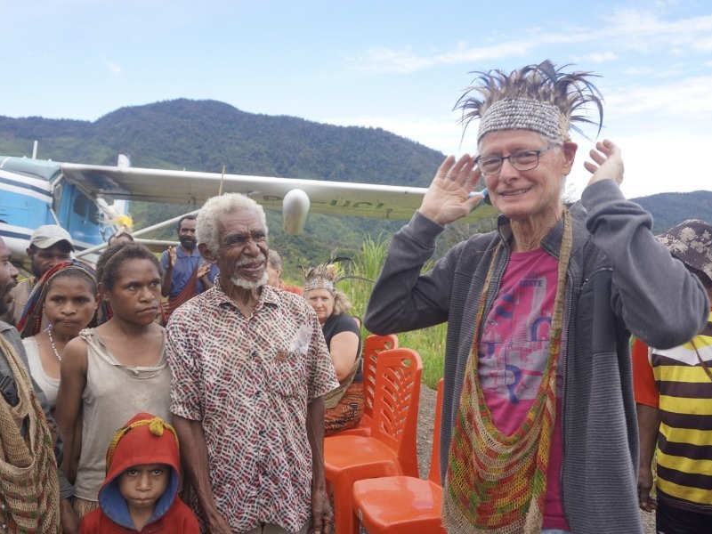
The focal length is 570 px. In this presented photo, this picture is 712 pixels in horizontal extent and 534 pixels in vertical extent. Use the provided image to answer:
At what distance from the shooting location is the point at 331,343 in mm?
3575

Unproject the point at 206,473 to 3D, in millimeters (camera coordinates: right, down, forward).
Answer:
(-488, 673, 1854)

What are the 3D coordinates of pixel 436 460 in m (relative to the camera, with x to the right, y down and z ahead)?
(0.39, 0.93, 2.78)

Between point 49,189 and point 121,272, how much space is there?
10.3 metres

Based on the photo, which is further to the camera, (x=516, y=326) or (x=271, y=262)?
(x=271, y=262)

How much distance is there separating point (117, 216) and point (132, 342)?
13.4 m

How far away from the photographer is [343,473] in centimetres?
302

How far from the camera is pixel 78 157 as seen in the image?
6360 cm

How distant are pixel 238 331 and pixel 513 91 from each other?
3.74 ft

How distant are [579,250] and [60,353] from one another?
85.5 inches

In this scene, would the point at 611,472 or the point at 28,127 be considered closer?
the point at 611,472

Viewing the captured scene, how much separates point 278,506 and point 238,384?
1.38 ft

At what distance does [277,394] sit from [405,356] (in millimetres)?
1366

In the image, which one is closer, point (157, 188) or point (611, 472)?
point (611, 472)

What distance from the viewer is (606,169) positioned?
145 centimetres

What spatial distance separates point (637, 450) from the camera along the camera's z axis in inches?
57.2

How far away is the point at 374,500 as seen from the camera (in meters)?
2.66

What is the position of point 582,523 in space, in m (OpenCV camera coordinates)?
(0.53, 0.60, 1.34)

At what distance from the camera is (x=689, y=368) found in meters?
2.35

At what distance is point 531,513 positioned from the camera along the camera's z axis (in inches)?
54.8

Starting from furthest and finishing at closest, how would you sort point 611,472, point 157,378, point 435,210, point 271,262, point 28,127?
1. point 28,127
2. point 271,262
3. point 157,378
4. point 435,210
5. point 611,472

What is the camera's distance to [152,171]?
12.7 metres

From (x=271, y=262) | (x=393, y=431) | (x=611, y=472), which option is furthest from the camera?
(x=271, y=262)
